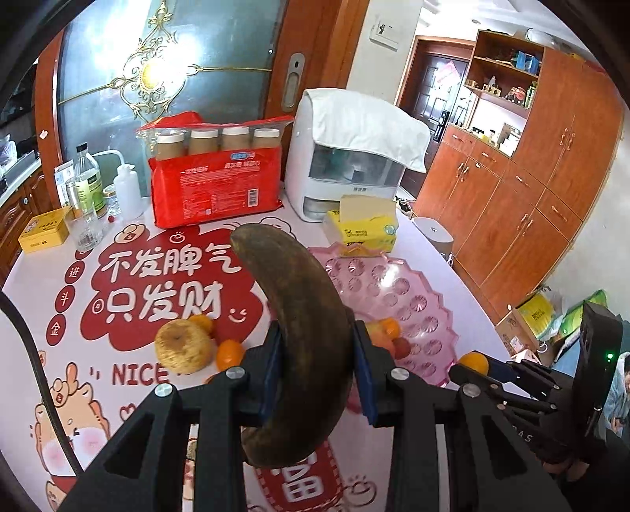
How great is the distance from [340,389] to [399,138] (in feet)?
1.631

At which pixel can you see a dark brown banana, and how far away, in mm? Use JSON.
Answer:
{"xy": [299, 315], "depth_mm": 103}

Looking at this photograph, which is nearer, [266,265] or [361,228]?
[266,265]

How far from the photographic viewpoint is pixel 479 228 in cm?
153.1

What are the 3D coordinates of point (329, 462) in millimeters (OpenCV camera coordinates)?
(19, 231, 217)

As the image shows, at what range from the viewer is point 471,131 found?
1.434 metres

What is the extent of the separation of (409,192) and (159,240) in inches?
114.68

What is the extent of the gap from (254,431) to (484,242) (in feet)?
6.420

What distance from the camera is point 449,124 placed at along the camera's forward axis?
1.584 metres

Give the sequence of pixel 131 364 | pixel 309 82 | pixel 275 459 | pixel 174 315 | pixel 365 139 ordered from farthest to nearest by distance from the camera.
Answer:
pixel 309 82 > pixel 365 139 > pixel 174 315 > pixel 131 364 > pixel 275 459

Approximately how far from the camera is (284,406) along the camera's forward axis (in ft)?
0.300

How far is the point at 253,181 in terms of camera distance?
47.5 centimetres

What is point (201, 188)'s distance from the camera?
1.378 feet

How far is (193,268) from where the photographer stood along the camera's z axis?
388 mm

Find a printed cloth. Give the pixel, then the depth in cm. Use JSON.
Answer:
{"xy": [158, 284], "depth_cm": 34.6}

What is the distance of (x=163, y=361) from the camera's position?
0.743 feet

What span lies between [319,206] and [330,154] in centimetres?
12.0

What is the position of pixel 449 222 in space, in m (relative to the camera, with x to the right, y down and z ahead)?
(1.166, -0.383, 1.827)

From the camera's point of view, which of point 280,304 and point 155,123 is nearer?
point 280,304
